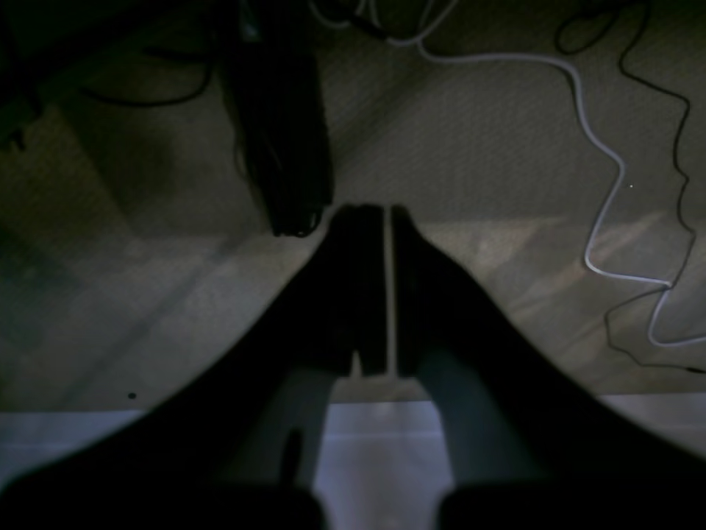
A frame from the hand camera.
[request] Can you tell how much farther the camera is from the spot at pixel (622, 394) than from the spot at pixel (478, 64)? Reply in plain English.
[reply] From the camera, the spot at pixel (622, 394) is more distant than the spot at pixel (478, 64) by 57.0 cm.
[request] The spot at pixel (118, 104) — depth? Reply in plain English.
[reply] The spot at pixel (118, 104) sits 65.4 cm from the camera.
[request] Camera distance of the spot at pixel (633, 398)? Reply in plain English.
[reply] The range from the camera to the spot at pixel (633, 398) is 116.6 cm.
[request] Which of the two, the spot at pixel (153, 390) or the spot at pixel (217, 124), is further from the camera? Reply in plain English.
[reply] Depth comparison of the spot at pixel (153, 390) and the spot at pixel (217, 124): the farther is the spot at pixel (153, 390).
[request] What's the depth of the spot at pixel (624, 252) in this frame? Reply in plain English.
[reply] The spot at pixel (624, 252) is at a depth of 80.0 cm.
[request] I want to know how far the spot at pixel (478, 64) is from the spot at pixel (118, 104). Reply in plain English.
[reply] The 3D distance between the spot at pixel (478, 64) and the spot at pixel (118, 104) comes to 55.5 cm.
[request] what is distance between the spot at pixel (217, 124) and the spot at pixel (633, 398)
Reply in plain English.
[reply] The spot at pixel (633, 398) lies at a distance from the spot at pixel (217, 124) of about 134.7 cm.
